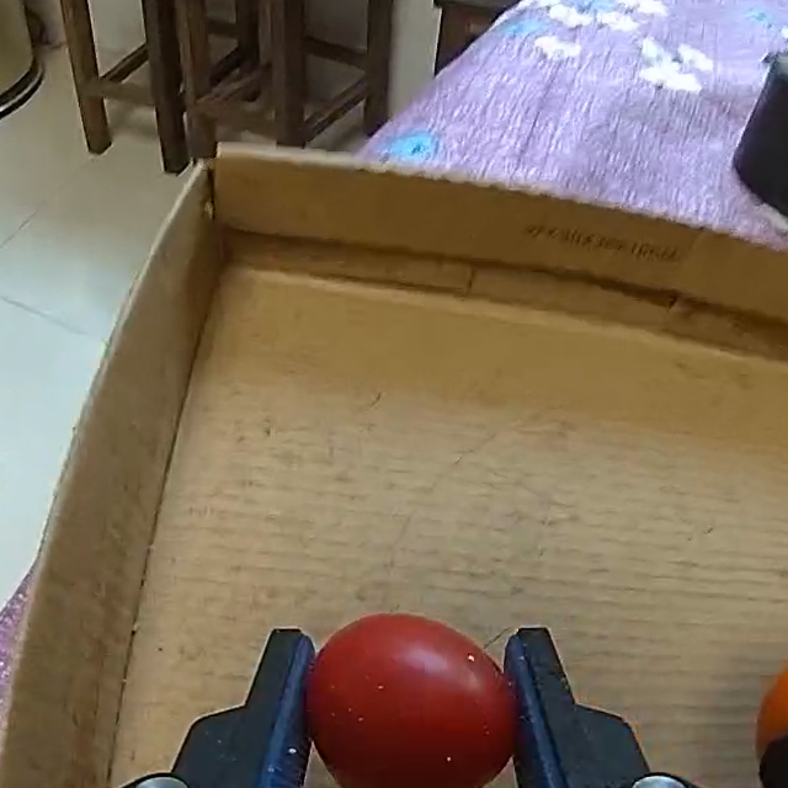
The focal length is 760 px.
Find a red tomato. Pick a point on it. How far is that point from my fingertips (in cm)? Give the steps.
Where the fingertips would meet: at (406, 654), depth ≈ 13.1 cm
Red tomato: at (414, 713), depth ≈ 9.9 cm
Forward = object depth - fingertip depth = 9.9 - 13.1 = -3.2 cm
Right of the fingertips ≈ 0.1 cm
Down from the fingertips ≈ 0.0 cm
Straight-line distance = √(forward² + right² + down²) = √((-3.2)² + 0.1² + 0.0²) = 3.2 cm
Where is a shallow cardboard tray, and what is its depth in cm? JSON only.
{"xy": [482, 408], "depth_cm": 18.6}
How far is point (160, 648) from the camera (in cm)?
14.4
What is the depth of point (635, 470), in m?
0.183
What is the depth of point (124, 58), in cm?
135.9
